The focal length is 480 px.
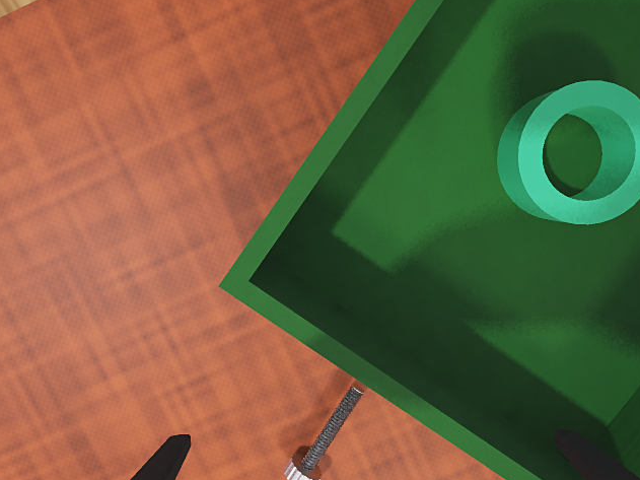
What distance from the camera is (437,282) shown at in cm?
18.6

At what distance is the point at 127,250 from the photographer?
0.187 m

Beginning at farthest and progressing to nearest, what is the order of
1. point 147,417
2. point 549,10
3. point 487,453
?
point 147,417
point 549,10
point 487,453

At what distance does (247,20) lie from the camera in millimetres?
177

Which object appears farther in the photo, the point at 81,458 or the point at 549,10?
the point at 81,458

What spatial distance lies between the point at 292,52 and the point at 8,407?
0.596 feet

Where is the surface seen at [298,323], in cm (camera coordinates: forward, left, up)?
(13.7, 0.6, -2.4)

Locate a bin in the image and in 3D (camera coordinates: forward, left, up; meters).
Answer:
(454, 247), at (0.185, -0.052, -0.003)

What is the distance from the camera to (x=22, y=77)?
17.8 cm

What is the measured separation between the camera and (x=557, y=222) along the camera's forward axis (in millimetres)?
184

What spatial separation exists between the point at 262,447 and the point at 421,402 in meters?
0.087

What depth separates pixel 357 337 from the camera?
15.7 cm

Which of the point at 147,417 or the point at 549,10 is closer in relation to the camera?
the point at 549,10

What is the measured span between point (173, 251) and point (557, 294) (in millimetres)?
152

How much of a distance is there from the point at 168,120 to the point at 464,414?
0.148 meters

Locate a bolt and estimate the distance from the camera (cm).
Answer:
(307, 462), 18.8 cm

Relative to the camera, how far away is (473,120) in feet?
0.587

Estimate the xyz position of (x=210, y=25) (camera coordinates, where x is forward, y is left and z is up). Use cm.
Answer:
(17.7, 4.1, 8.0)

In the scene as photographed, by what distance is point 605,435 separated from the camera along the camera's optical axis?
0.192 m
